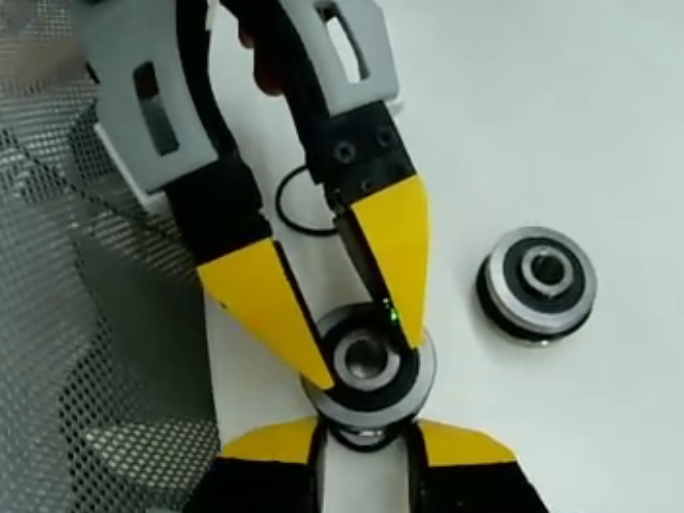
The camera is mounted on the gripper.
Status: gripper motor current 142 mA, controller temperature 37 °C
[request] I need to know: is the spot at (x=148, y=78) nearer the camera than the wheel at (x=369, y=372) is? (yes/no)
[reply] Yes
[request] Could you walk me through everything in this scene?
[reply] Two pairs of yellow-tipped gripper fingers meet around a round metal part with a black ring and a hole in the middle, and a similar part sits by itself on the white surface to the right. A thin black loop shows behind the upper fingers. Grey mesh runs down the left side.
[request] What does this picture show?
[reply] It shows yellow-tipped gripper fingers around a round, bearing-like metal part on a white surface, with a similar part nearby and grey mesh on the left.
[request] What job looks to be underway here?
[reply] A gripper seems to be picking up or handling a small round metal part with a black ring.
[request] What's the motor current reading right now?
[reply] The gripper motor current is 142 mA.
